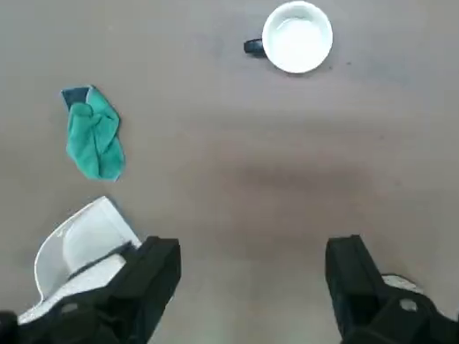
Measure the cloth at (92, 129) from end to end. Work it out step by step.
Real span ≈ 15.7 cm
Endpoints: (88, 86), (98, 179)
Span in pixels = √((98 - 88)² + (179 - 86)²) = 94 px
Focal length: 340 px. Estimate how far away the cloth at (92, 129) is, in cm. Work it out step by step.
Depth = focal length × real span / span in pixels = 340 × 15.7 / 94 = 56.8 cm
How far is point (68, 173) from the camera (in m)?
0.61
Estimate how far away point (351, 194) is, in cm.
59.8
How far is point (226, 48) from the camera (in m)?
0.55
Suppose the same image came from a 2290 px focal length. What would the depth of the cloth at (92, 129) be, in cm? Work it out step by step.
Depth = focal length × real span / span in pixels = 2290 × 15.7 / 94 = 382.5 cm
